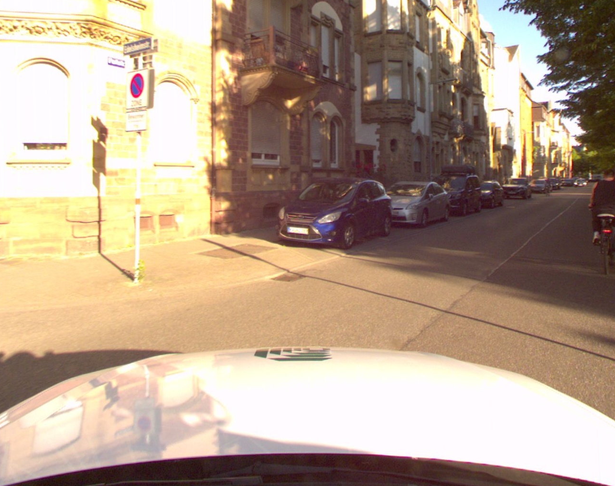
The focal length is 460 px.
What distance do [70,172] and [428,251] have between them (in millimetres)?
7849

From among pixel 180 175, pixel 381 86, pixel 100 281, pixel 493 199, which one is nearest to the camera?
pixel 100 281

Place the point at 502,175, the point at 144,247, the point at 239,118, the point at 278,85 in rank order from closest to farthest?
the point at 144,247, the point at 239,118, the point at 278,85, the point at 502,175

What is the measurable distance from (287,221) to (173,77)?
14.7 ft

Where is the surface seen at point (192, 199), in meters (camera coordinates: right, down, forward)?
(-2.93, -1.09, 11.58)

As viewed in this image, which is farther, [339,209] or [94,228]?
[339,209]

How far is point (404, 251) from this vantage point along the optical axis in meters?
10.9

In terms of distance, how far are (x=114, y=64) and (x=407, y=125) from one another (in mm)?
18104

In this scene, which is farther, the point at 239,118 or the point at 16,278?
the point at 239,118

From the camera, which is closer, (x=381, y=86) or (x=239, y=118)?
(x=239, y=118)

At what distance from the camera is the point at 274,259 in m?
9.39

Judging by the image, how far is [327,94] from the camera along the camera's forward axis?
56.1ft

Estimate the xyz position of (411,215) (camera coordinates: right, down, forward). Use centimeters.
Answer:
(327, -89, 1492)

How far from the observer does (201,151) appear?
11797 mm

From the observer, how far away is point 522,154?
59047mm

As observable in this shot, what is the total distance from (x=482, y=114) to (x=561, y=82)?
58.5 feet

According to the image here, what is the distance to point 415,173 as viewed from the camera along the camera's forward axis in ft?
88.0

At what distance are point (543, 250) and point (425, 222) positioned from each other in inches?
194

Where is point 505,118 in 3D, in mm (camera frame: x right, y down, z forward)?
(20652, -12834, 48032)

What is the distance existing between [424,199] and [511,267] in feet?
23.6

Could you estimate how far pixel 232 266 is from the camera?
877cm

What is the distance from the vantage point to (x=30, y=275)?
739cm

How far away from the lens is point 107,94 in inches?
365
